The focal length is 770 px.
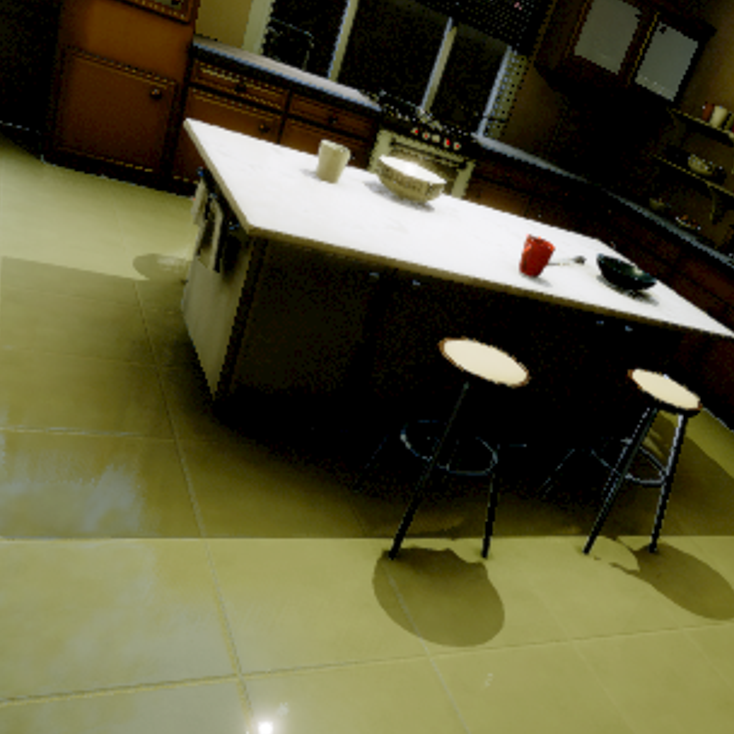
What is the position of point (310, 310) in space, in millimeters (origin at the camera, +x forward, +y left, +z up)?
(2652, 162, 177)

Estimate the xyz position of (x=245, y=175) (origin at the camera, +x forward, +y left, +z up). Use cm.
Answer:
(271, 37, 62)

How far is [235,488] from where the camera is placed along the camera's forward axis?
2512mm

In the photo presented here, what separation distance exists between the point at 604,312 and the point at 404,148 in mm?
2829

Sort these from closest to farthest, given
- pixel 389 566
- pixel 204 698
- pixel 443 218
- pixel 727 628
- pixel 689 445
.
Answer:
1. pixel 204 698
2. pixel 389 566
3. pixel 727 628
4. pixel 443 218
5. pixel 689 445

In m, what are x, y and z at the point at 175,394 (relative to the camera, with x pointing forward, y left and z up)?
(2.93, 0.64, -0.11)

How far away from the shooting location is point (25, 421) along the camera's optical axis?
2.54 meters

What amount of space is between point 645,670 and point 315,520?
1.13m

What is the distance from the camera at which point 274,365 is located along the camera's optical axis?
2.71m

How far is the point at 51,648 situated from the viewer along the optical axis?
5.93 feet

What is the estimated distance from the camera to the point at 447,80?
33.0 feet

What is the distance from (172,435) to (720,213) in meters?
4.45

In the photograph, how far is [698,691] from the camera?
2.19 metres

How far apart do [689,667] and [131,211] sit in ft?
11.9

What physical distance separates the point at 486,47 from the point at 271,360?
8.46m

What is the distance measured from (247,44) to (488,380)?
3949 mm

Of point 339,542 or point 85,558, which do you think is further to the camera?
point 339,542

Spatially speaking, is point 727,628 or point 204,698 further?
point 727,628

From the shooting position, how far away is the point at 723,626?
99.8 inches

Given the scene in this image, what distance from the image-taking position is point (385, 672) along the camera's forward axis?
6.44 feet

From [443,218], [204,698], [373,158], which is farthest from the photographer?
[373,158]

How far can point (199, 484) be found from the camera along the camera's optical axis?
2484 millimetres

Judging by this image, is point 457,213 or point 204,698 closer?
point 204,698
